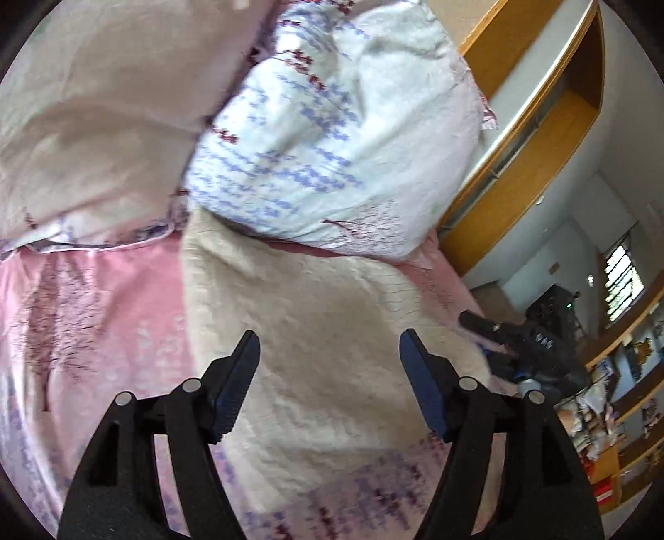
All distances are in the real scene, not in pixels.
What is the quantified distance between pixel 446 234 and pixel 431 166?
1.502 meters

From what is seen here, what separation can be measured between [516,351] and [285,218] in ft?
0.846

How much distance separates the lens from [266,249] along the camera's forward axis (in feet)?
0.841

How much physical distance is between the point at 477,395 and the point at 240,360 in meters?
0.086

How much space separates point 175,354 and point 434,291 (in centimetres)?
43.1

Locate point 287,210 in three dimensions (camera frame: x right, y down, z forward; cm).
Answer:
(-4.1, -5.8, 23.5)

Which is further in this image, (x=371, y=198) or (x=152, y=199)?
(x=371, y=198)

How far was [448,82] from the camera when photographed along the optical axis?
22.6 cm

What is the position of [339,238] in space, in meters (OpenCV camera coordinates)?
(0.010, -0.039, 0.295)

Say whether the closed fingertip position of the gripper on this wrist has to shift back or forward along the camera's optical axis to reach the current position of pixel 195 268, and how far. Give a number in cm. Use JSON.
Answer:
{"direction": "forward", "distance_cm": 5.6}

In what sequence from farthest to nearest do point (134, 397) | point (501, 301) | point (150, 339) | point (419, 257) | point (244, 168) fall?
point (501, 301)
point (419, 257)
point (244, 168)
point (150, 339)
point (134, 397)

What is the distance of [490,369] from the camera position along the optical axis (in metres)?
0.250

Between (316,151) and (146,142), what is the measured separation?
14.8 centimetres

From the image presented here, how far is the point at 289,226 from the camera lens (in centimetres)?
24.9

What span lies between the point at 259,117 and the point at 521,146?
1725 millimetres

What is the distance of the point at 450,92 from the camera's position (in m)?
0.235

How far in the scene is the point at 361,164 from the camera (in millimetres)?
235

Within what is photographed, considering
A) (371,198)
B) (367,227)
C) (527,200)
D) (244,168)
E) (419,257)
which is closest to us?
(244,168)

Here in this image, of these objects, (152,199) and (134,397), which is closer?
(134,397)

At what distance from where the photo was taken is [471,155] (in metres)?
0.326

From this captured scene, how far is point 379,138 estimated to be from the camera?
0.226 meters

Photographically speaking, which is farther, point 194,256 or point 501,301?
point 501,301

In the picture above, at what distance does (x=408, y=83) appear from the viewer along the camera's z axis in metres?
0.206

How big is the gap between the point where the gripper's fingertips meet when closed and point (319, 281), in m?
0.142

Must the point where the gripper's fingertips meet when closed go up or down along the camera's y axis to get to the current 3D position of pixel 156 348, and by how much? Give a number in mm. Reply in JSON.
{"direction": "down", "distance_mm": 23}

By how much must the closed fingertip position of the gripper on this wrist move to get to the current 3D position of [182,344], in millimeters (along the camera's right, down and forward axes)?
(-114, 22, 38)

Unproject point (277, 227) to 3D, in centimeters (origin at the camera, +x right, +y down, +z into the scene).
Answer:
(-5.3, -4.3, 24.6)
